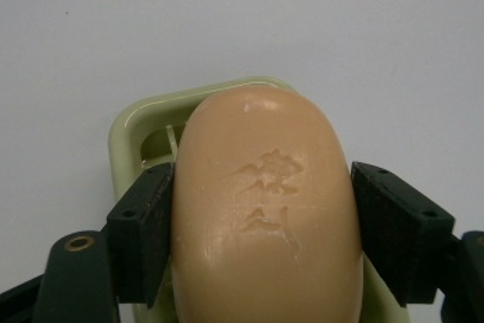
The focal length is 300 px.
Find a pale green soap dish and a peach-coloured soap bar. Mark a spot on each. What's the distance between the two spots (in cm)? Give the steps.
Pale green soap dish: at (149, 125), depth: about 13.0 cm
Peach-coloured soap bar: at (266, 252), depth: about 7.2 cm
Offset across the image: about 5.9 cm
Depth offset = 13.0 - 7.2 = 5.8 cm
Straight-line distance = sqrt(offset across the image^2 + depth offset^2) = sqrt(5.9^2 + 5.8^2) = 8.3 cm
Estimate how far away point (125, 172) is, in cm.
11.4
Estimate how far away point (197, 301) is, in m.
0.072
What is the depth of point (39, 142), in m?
0.153
